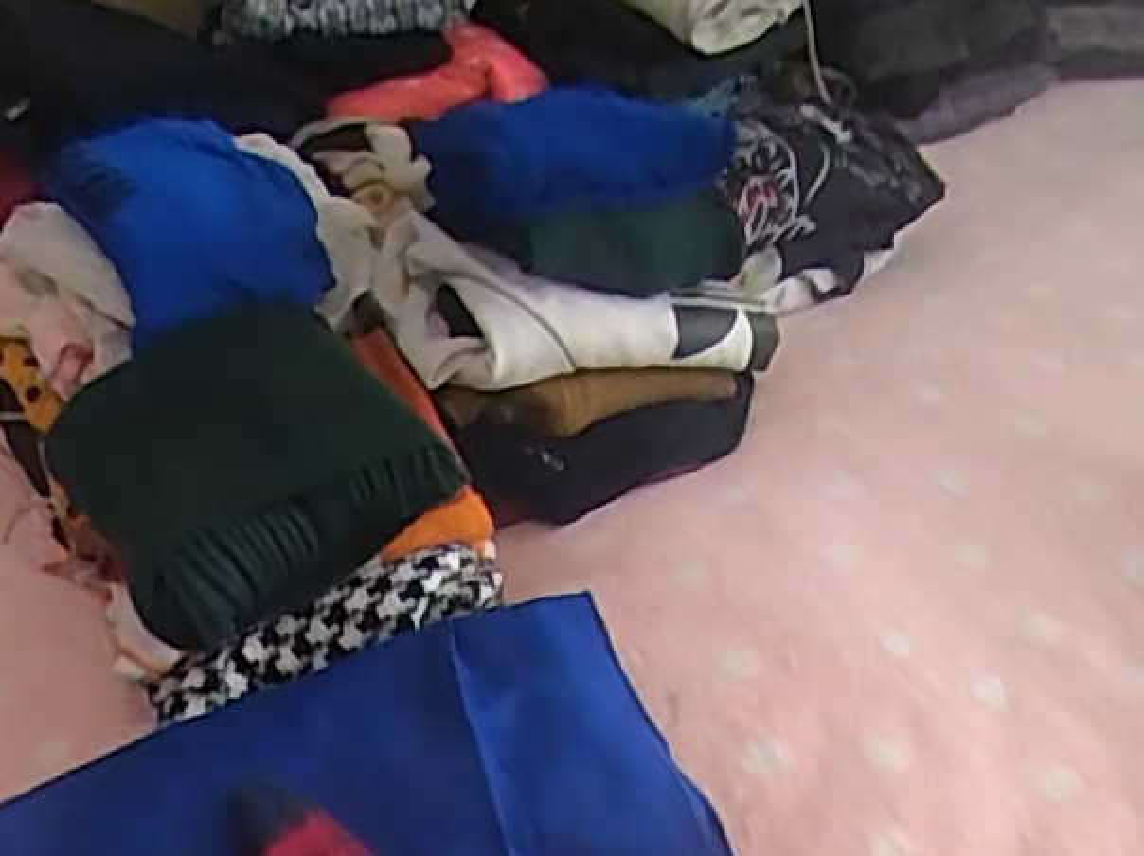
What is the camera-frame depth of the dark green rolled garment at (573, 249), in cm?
85.6
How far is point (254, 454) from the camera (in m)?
0.68
